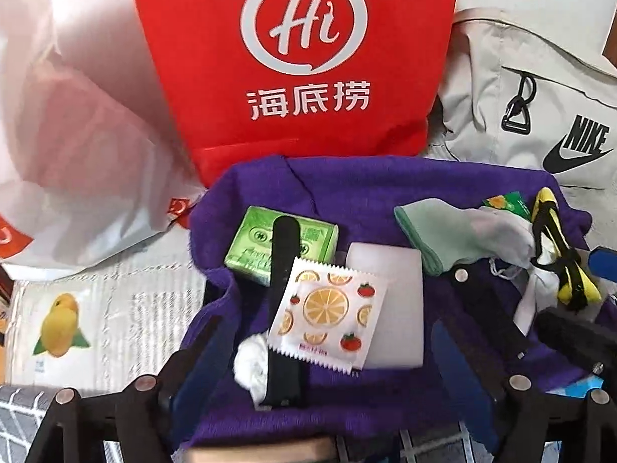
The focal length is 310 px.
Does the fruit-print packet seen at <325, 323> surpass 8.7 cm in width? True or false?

False.

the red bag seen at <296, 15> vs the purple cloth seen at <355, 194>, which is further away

It would be the purple cloth.

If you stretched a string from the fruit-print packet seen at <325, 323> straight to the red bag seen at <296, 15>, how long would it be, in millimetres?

approx 200 mm

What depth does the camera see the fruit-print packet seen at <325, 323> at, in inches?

Somewhere near 7.1 in.

